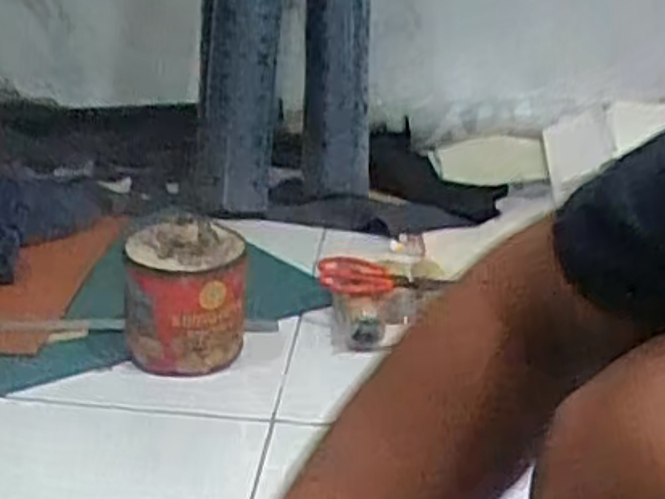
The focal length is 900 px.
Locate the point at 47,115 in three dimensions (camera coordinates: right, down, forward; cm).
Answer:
(-60.2, -28.4, 189.5)

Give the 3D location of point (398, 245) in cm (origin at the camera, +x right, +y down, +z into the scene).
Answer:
(11.8, -0.7, 160.8)

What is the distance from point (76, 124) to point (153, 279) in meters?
0.932

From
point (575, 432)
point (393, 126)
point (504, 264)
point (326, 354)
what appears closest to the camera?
point (575, 432)

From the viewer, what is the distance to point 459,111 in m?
2.280

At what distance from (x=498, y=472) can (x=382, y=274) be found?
924mm

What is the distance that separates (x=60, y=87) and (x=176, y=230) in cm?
117.8

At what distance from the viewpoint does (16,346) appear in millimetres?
1137

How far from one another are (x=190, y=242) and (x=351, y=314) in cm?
25.9

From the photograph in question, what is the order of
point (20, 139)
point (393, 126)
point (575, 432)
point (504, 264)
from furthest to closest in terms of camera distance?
point (393, 126) > point (20, 139) > point (504, 264) > point (575, 432)

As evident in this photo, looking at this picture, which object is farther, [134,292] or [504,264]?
[134,292]

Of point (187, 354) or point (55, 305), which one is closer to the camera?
point (187, 354)

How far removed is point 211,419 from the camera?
3.346 feet

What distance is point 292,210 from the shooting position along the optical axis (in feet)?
5.462

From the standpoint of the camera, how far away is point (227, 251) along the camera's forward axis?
3.537 feet

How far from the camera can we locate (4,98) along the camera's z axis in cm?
195.3

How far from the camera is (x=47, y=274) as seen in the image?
50.28 inches

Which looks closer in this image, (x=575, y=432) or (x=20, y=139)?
(x=575, y=432)

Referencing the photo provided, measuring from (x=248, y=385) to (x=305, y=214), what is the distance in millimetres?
644

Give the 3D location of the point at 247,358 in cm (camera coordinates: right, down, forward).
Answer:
(-10.9, 13.8, 114.3)

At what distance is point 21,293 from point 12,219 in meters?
0.145

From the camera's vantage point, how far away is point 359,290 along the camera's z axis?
4.026 feet

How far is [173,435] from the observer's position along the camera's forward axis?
0.997 metres
